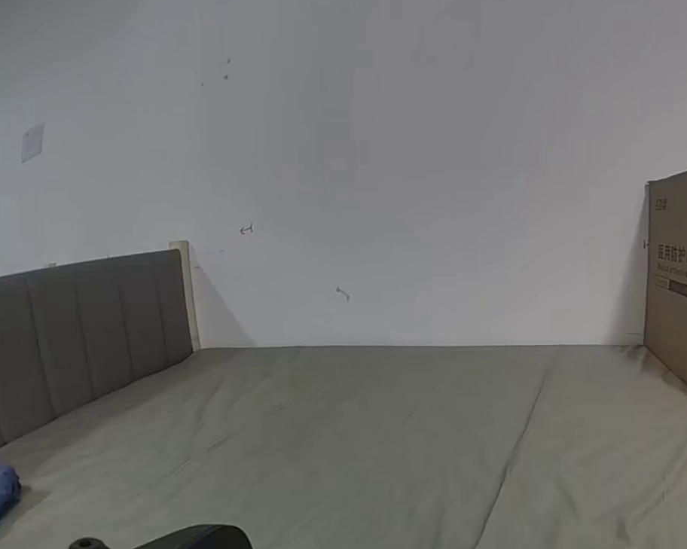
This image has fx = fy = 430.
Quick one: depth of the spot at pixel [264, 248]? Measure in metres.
1.43 metres.
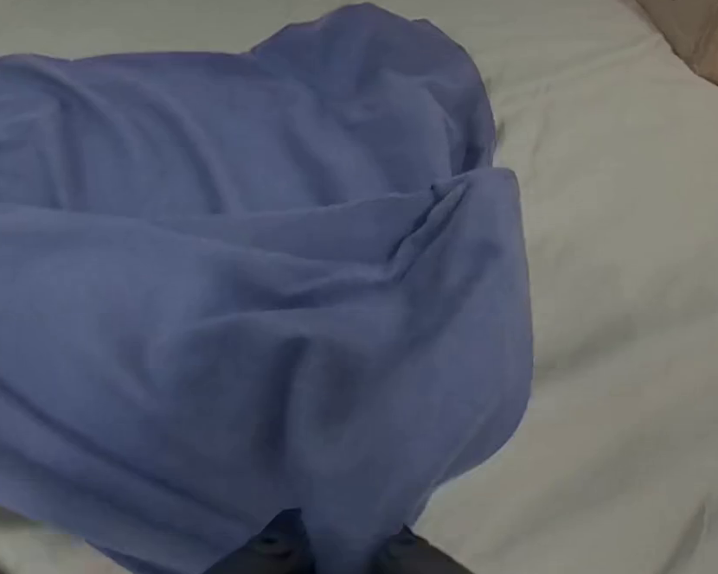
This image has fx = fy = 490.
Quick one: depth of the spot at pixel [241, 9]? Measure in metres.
0.44 metres.
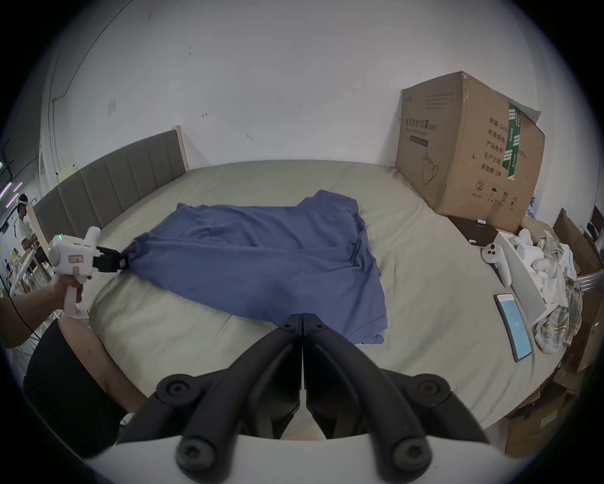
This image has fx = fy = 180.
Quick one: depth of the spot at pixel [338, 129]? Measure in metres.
0.89 metres.
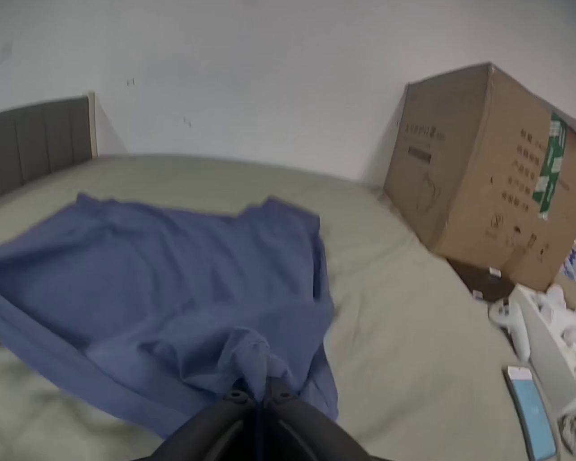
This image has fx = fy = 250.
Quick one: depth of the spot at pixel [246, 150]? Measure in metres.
1.11 metres.
